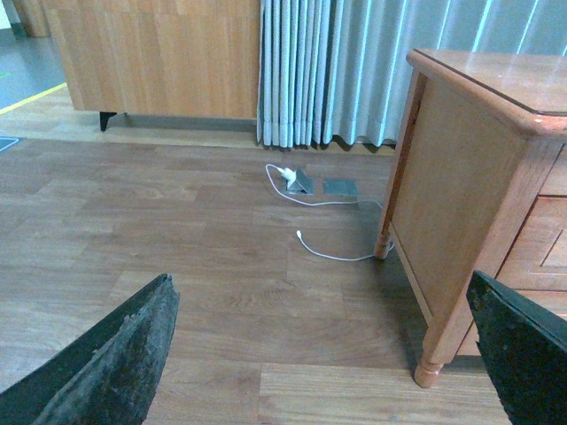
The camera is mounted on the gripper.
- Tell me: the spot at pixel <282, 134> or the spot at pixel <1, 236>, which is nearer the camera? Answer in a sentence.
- I'd say the spot at pixel <1, 236>.
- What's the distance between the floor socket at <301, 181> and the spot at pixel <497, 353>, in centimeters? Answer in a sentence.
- I get 123 cm.
